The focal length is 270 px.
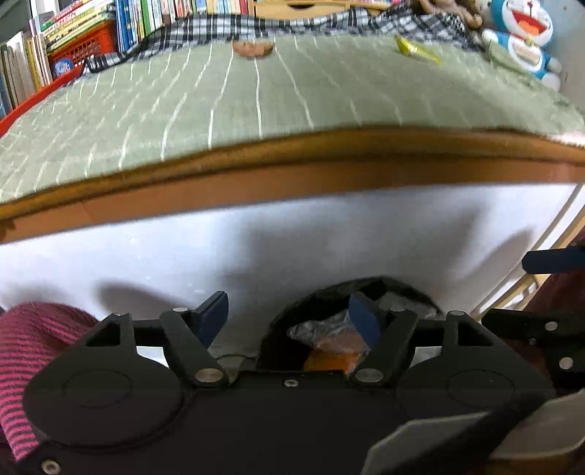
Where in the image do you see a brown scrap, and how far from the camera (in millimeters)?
(253, 48), 290 millimeters

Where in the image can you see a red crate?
(84, 44)

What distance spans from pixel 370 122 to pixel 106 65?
0.68m

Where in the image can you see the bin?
(369, 283)

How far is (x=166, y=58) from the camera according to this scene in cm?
30.8

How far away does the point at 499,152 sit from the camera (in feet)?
0.59

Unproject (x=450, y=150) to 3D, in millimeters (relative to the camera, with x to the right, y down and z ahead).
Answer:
(123, -62, 178)

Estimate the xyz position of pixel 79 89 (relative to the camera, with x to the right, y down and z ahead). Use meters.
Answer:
(-0.340, -0.228, 0.295)

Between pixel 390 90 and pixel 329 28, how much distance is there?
477mm

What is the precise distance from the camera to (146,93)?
0.23m

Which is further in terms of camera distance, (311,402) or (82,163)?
(82,163)

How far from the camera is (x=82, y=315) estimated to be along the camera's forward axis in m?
0.18

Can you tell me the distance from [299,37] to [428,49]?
0.725ft

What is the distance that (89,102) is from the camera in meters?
0.25

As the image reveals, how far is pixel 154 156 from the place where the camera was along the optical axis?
0.15m

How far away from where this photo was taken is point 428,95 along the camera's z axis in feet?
0.61

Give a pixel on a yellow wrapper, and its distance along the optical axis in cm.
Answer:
(417,49), 29.1 cm

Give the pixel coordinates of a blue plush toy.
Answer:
(519, 33)

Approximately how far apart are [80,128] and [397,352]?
300 mm

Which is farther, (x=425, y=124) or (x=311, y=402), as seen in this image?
(x=425, y=124)

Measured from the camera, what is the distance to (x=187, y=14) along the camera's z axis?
0.51 metres
